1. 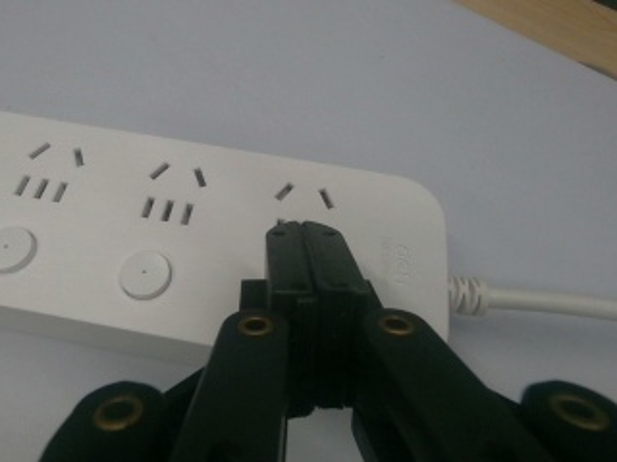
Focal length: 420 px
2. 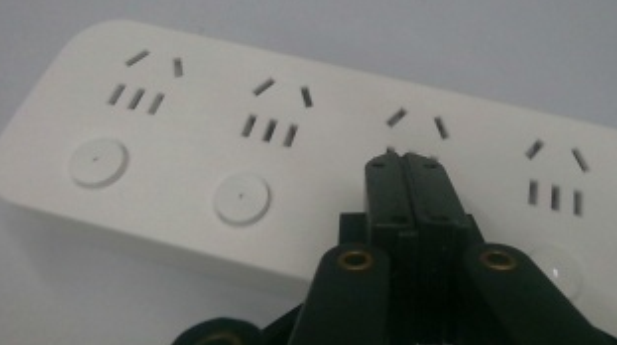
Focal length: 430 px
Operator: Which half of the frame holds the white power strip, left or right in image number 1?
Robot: Left.
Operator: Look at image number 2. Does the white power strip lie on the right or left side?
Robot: Left.
